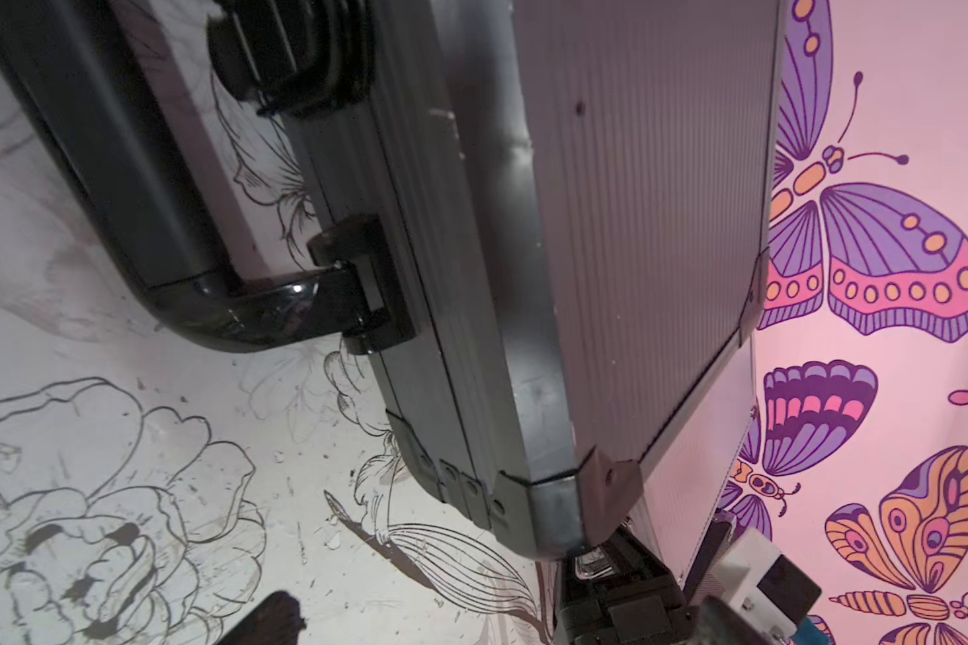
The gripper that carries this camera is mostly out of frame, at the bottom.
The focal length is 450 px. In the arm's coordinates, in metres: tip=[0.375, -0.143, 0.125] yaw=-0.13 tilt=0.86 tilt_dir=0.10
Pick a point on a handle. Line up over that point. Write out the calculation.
Handle: pixel (49, 30)
Going straight down, the gripper lands at: (273, 450)
Offset right in the image: about -0.037 m
Offset up in the image: about 0.114 m
Image right, in the arm's axes = (cos(yaw), sin(yaw)) = (cos(-0.13), sin(-0.13)) = (0.992, -0.130)
Image up, in the arm's axes = (-sin(yaw), cos(yaw)) = (0.130, 0.992)
Move = offset right * image right + offset up * image up = -0.037 * (0.992, -0.130) + 0.114 * (0.130, 0.992) = (-0.022, 0.118) m
Goal = tip + move = (0.375, -0.143) + (-0.022, 0.118) = (0.353, -0.025) m
Length of the move = sqrt((-0.022)^2 + 0.118^2) = 0.120 m
Lined up already (within 0.02 m)? 0.120 >= 0.02, so no
